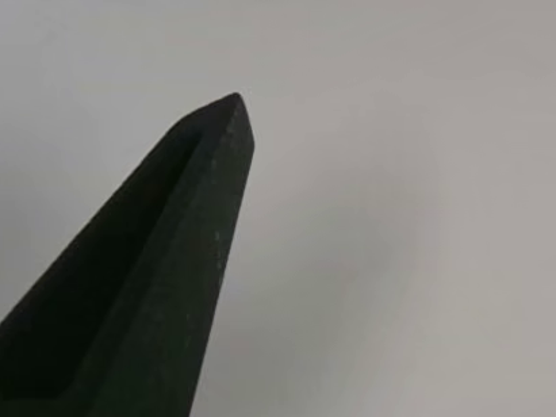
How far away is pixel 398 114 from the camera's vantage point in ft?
0.967

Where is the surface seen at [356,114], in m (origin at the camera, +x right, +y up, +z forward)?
(0.027, 0.032, 0.298)

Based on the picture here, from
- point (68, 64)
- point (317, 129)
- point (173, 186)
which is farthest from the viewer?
point (68, 64)

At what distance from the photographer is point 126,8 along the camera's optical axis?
1.067 ft

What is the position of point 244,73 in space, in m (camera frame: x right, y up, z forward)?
(-0.010, 0.046, 0.310)

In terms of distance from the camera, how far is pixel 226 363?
0.290 metres

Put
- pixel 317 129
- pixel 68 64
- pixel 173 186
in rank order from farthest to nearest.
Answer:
pixel 68 64 > pixel 317 129 > pixel 173 186

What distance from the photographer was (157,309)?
92mm

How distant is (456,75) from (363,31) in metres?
0.036

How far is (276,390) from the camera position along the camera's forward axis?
0.284m

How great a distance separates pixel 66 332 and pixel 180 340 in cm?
1.6

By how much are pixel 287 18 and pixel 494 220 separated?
0.102 metres

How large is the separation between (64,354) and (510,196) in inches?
8.60

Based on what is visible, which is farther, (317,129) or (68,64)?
(68,64)

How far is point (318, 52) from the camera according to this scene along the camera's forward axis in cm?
30.6

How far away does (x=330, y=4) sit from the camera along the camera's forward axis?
0.309 meters

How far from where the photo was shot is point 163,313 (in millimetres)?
94

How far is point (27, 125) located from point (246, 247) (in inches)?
3.44

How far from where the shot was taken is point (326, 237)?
0.955ft

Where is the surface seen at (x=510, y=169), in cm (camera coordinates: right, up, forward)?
(7.7, 1.3, 28.2)

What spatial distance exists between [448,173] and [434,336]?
0.053m

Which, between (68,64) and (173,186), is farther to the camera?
(68,64)
